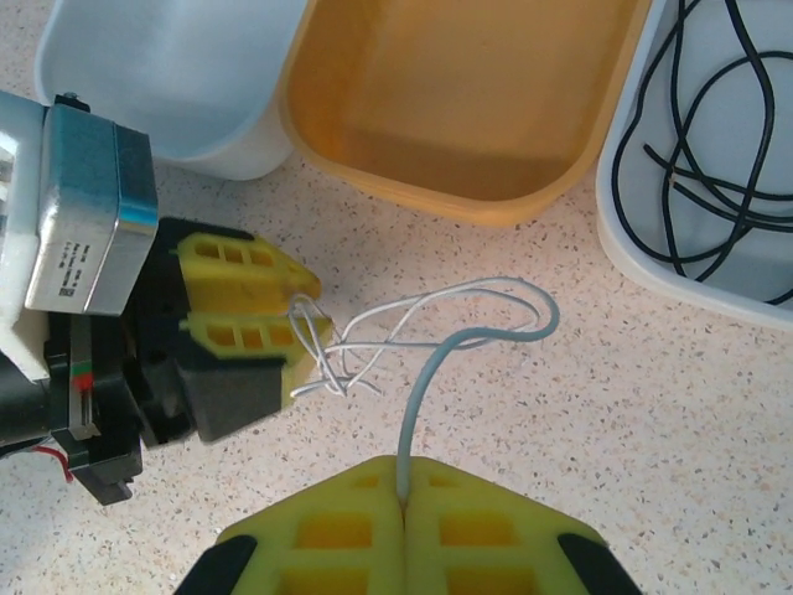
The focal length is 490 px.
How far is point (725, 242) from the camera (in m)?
0.250
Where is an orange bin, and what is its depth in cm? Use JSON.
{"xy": [466, 110], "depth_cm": 29.2}
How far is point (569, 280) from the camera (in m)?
0.269
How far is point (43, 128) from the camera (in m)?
0.122
